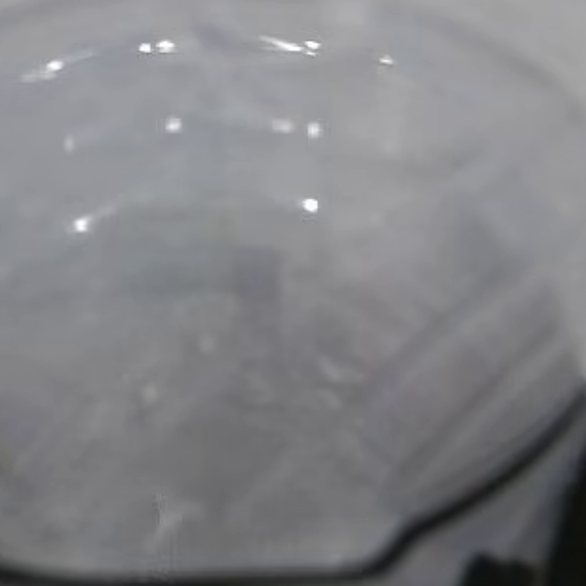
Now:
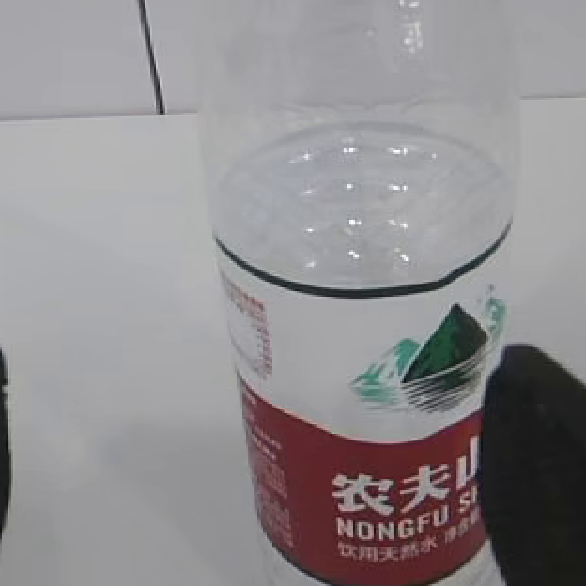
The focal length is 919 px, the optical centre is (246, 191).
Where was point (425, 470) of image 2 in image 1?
out of view
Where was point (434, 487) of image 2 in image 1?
out of view
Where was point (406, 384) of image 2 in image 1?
out of view
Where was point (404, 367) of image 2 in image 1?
out of view
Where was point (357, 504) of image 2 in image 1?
out of view
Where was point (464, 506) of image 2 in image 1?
out of view
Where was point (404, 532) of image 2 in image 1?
out of view
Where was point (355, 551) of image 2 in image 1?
out of view
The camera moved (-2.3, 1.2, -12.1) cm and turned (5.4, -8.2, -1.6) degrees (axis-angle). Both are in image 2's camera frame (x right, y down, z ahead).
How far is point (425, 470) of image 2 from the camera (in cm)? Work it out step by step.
Match in image 1: out of view, so can't triangulate
Depth by eye ≈ 20.2 cm
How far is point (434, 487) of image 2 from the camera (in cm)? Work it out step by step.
Match in image 1: out of view, so can't triangulate
Depth by eye ≈ 20.6 cm
